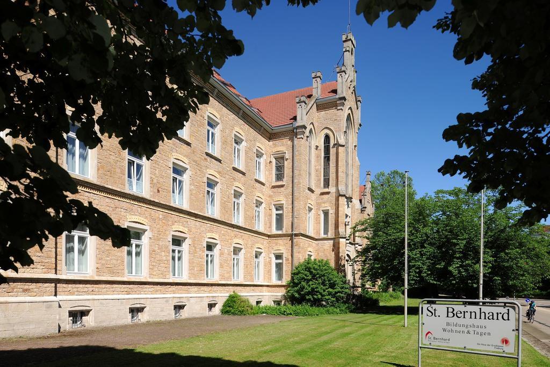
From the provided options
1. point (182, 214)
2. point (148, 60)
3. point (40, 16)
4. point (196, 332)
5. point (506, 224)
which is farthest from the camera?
point (506, 224)

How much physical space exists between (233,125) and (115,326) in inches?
563

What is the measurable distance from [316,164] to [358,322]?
15.5m

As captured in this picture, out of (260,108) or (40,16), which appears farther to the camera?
(260,108)

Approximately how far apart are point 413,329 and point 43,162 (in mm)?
18297

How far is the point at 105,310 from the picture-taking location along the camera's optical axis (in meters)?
16.6

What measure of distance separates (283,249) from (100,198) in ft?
54.3

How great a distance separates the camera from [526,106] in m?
5.88

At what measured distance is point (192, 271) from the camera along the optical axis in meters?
22.4

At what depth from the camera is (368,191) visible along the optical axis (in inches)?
2201

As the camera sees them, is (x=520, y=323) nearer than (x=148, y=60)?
No

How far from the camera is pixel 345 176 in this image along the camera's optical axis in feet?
115

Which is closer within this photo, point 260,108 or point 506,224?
point 506,224

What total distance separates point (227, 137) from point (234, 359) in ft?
59.0

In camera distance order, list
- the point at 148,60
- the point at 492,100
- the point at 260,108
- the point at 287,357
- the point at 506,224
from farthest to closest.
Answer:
the point at 260,108
the point at 506,224
the point at 287,357
the point at 492,100
the point at 148,60

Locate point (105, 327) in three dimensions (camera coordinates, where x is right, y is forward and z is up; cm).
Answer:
(-612, 1611, -518)

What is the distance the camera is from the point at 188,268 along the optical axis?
2202cm

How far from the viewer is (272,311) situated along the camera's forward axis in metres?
26.5

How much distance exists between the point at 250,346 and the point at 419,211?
2291 centimetres

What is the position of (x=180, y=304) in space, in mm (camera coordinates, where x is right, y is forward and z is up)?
(-4481, 21281, -5771)

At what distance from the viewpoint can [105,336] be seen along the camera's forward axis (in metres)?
13.6

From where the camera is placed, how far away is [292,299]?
98.1ft

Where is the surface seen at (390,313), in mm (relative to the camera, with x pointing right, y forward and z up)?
(7628, 29641, -8606)
